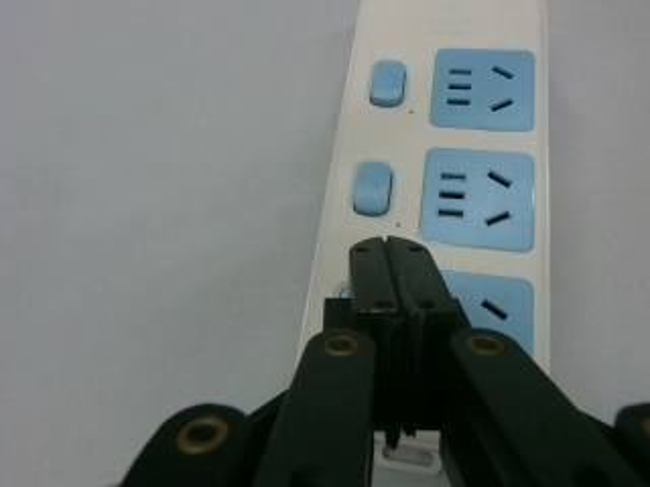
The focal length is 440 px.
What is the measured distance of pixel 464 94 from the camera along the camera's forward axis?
0.488 ft

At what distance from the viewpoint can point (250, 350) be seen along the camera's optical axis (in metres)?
0.161

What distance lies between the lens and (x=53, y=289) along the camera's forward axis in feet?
0.599

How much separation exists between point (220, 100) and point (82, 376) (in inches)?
5.03

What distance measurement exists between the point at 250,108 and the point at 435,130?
9.1 centimetres

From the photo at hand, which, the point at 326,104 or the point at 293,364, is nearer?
the point at 293,364

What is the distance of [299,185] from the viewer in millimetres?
181

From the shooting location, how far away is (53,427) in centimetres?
16.3

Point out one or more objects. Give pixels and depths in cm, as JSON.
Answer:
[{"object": "power strip", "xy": [447, 193], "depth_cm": 13.8}]

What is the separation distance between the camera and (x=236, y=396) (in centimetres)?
15.6

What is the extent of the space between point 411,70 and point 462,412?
4.97 inches

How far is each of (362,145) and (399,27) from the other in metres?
0.053

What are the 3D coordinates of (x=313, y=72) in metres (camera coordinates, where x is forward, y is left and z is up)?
(0.201, 0.005, 0.078)

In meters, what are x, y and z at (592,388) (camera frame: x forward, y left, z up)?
(0.138, -0.087, -0.047)

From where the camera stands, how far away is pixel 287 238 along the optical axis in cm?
17.4

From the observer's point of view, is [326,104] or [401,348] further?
[326,104]

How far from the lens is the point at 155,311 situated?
172mm

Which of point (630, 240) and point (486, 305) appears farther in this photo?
point (630, 240)
